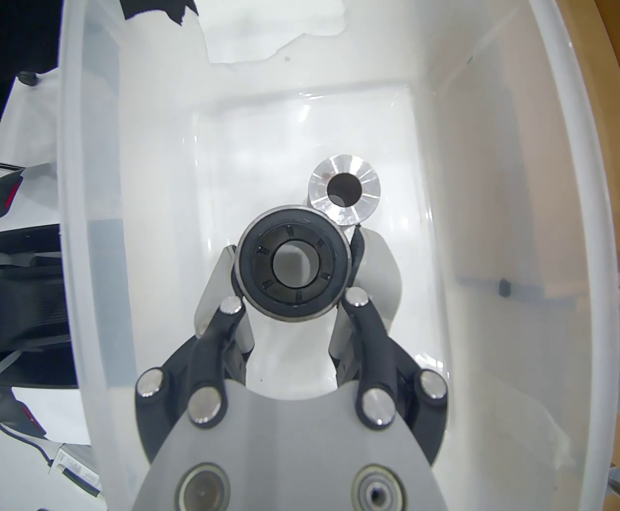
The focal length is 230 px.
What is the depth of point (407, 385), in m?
0.069
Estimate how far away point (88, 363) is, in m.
0.079
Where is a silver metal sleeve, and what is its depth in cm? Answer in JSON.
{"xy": [345, 193], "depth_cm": 12.5}
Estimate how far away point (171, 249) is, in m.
0.165
